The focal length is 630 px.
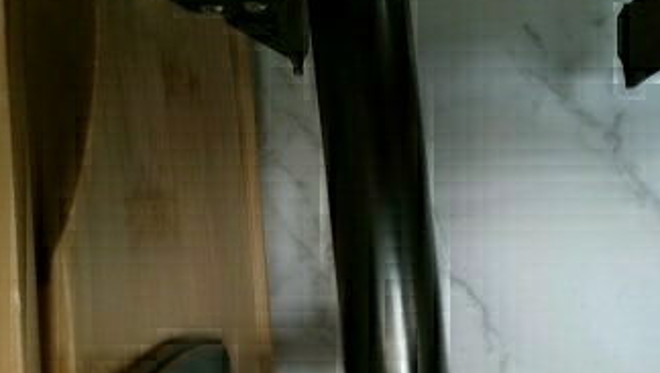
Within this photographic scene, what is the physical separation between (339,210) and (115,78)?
0.052m

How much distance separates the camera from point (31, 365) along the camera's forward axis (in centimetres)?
9.6

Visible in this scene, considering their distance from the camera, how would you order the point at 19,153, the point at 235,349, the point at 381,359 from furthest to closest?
the point at 235,349 → the point at 381,359 → the point at 19,153

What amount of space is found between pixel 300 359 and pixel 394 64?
0.127 meters

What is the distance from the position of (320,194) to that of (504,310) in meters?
0.073

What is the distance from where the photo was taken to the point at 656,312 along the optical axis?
0.198m

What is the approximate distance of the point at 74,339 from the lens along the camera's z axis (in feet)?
0.349

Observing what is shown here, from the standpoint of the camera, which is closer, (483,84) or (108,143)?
(108,143)

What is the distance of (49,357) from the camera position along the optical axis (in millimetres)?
101

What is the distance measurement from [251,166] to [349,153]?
0.283 ft

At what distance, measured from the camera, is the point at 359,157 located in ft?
0.405

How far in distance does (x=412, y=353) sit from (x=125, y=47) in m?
0.086

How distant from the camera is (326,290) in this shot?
0.217 m

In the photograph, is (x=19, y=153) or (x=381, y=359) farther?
(x=381, y=359)

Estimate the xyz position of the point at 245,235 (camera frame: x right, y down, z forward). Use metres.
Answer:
(-0.026, 0.015, 0.194)

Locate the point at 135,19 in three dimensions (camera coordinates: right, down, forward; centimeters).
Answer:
(-4.2, -3.6, 13.8)

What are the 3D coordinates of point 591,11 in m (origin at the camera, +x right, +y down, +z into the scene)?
(0.085, -0.057, 0.205)

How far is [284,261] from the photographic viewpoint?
22.0cm

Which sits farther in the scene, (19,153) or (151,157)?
(151,157)

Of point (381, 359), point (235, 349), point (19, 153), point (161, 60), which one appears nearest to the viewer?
point (19, 153)

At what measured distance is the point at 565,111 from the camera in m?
0.206

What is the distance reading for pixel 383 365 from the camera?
0.121 m

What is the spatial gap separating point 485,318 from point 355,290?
0.099 m
